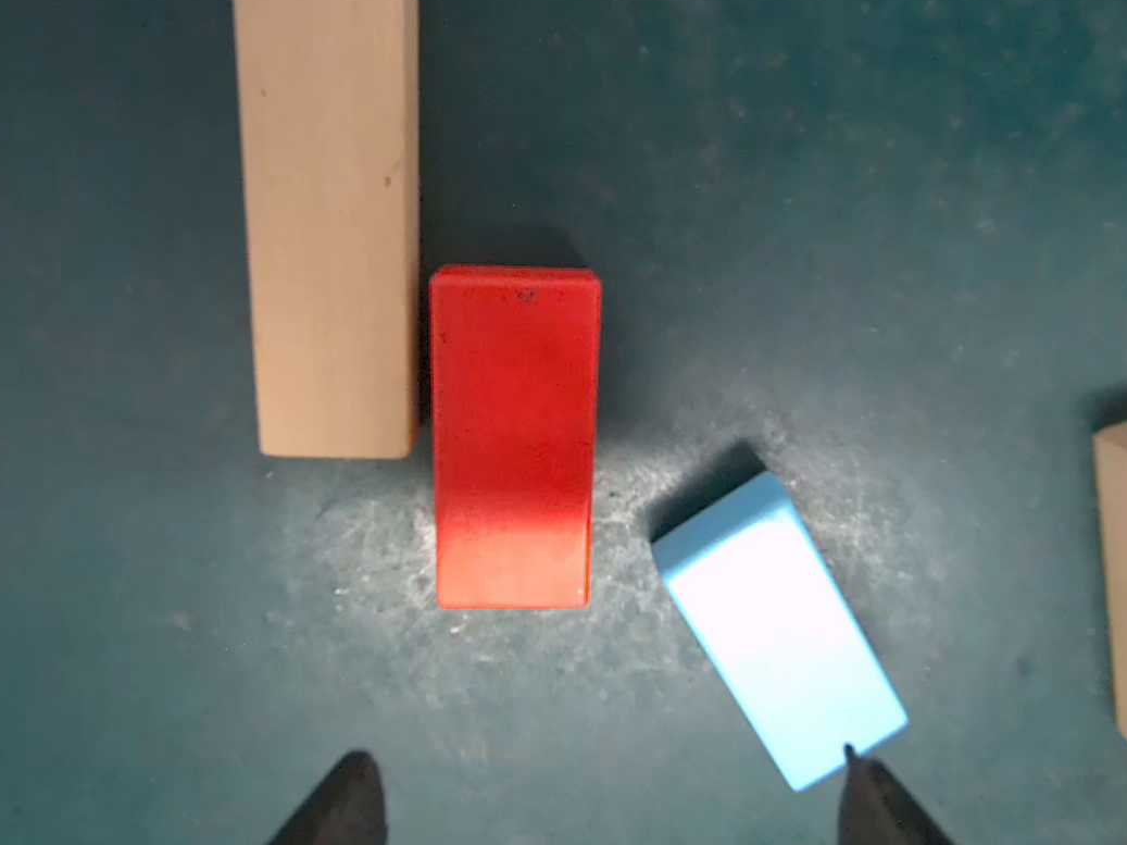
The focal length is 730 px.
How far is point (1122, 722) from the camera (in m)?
0.164
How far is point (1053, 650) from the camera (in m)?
0.161
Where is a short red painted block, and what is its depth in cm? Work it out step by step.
Position in the image: (514, 437)
Edges: (515, 268), (515, 609)
Apparent size = 609 − 268 = 341 px
True size ≈ 5.4 cm
Distance from the camera = focal length × true size ÷ apparent size = 730 × 5.4 ÷ 341 = 11.6 cm
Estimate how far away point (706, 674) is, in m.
0.153
